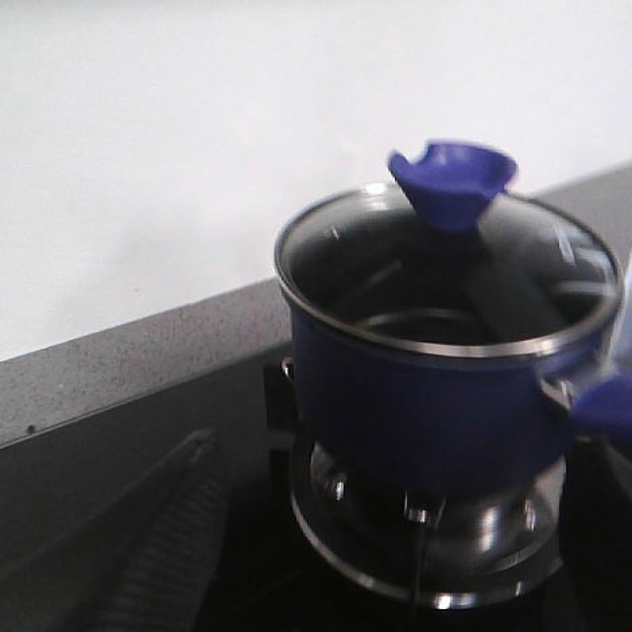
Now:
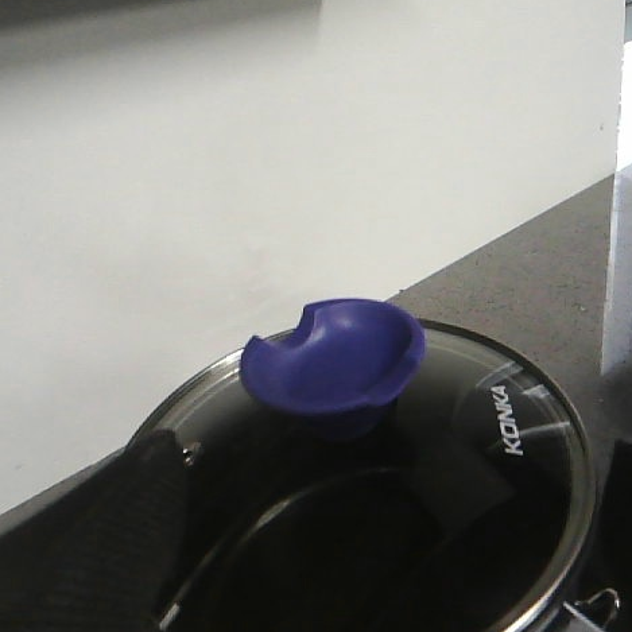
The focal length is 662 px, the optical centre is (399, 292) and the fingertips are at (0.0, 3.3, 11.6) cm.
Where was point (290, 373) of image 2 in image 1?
[422, 172]
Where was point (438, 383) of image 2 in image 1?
[513, 223]
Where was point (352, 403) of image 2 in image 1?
[468, 187]
